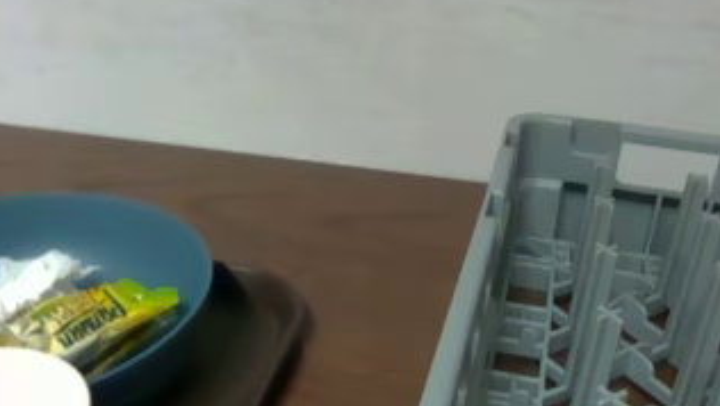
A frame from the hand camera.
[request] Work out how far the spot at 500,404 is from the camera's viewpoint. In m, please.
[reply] 0.344
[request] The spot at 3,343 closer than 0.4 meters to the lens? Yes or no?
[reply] Yes.
